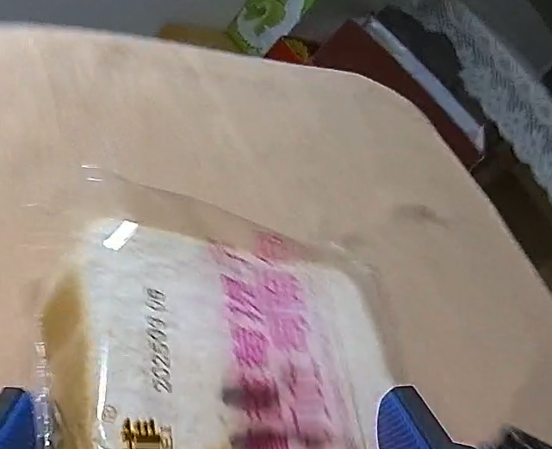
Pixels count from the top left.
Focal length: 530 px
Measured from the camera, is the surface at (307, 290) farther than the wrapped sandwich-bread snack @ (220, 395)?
Yes.
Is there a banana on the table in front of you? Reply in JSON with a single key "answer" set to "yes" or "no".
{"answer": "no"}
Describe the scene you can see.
A clear plastic package with pink printing and a white, bread-like item inside lies on a light tan surface with a rounded edge. Blue-tipped gripper fingers show at the lower left and lower right. Beyond the surface are a green and white package, a dark reddish-brown object and some patterned white lace-like material.
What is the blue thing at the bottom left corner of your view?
It looks like the tip of one of your gripper's fingers.
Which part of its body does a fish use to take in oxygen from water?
Its gills
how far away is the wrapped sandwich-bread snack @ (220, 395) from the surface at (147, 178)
Roughly 11.6 cm.
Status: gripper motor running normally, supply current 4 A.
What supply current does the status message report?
The reported supply current is 4 A.
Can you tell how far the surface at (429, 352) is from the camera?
Roughly 24.5 cm.
